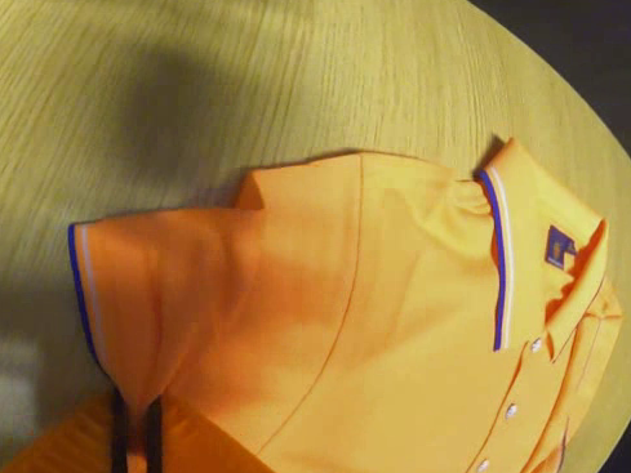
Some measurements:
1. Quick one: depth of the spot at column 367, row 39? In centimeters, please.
Somewhere near 21.3 centimeters.
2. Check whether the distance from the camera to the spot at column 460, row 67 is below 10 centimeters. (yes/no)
no
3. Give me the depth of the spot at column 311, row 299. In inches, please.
Around 6.6 inches.
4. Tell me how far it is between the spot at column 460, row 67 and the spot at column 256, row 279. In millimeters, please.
My estimate is 215 millimeters.
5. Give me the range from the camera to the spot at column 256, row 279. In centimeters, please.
15.7 centimeters from the camera.
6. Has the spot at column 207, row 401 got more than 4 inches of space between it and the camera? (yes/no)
yes
